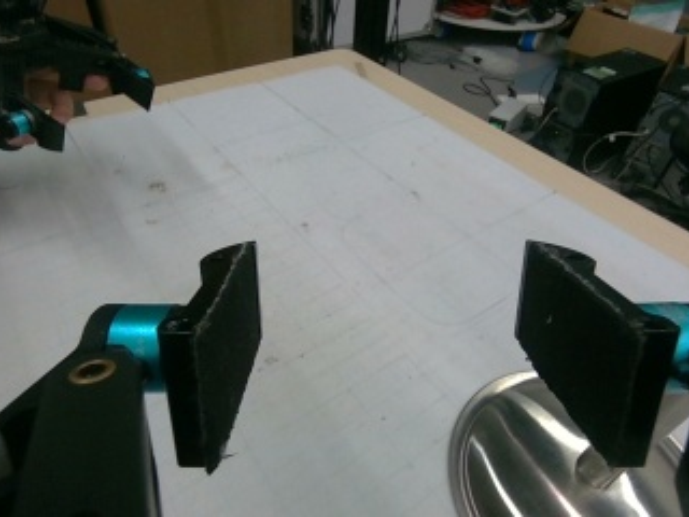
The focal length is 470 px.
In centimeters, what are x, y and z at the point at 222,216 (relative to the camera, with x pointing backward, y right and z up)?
(-42.7, -11.1, 3.8)

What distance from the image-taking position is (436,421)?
0.288 metres

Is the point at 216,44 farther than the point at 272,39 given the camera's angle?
No

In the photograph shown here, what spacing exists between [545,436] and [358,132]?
0.390 m

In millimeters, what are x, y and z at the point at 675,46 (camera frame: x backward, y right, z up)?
(-2162, 1533, 985)

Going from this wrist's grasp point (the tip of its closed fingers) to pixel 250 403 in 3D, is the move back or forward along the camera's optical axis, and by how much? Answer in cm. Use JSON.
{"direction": "forward", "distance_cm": 17.9}

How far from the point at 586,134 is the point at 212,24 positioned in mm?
1467

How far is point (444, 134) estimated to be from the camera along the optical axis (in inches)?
21.96

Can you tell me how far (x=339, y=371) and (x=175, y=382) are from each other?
0.250 metres

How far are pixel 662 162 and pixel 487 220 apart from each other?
4.938 feet

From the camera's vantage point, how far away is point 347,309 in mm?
351

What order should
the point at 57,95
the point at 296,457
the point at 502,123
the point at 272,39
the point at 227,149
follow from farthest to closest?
1. the point at 272,39
2. the point at 502,123
3. the point at 227,149
4. the point at 57,95
5. the point at 296,457

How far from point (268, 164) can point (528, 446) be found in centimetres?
35.7

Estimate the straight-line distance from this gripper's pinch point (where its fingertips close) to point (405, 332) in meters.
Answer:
0.233

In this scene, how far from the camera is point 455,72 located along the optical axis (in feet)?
8.001

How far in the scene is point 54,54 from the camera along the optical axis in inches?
14.17

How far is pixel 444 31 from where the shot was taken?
2.822 meters

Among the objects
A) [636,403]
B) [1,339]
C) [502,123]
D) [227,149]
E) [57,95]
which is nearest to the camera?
[636,403]

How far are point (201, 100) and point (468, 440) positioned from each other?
0.515 m

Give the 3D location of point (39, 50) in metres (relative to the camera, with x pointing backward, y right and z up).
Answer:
(-0.351, -0.232, 0.158)

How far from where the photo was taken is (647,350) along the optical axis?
0.067 meters

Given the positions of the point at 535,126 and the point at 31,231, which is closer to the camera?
the point at 31,231

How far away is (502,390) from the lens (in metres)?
0.301

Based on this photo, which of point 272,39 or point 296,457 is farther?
point 272,39

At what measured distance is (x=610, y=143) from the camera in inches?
64.20

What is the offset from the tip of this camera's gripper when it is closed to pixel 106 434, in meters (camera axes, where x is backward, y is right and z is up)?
(0.061, -0.035, -0.013)

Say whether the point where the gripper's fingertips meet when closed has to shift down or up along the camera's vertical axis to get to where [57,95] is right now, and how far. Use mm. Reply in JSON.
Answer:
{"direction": "up", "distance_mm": 143}
